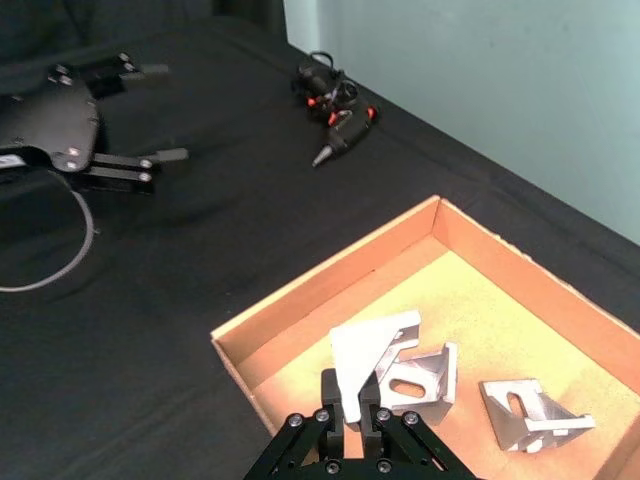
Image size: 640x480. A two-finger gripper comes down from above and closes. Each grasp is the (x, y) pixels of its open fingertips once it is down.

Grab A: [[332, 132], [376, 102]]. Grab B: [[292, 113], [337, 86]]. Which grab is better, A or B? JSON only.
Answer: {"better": "B", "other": "slips"}

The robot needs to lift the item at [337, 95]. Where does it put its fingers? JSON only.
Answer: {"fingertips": [[313, 123], [364, 96]]}

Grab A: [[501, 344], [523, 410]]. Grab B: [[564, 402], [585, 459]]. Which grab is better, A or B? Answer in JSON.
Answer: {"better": "B", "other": "finger_hits_object"}

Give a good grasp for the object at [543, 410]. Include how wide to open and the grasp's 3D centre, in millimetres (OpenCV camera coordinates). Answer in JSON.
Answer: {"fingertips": [[460, 418], [613, 432]], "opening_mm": 85, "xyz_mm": [123, 105, 222]}

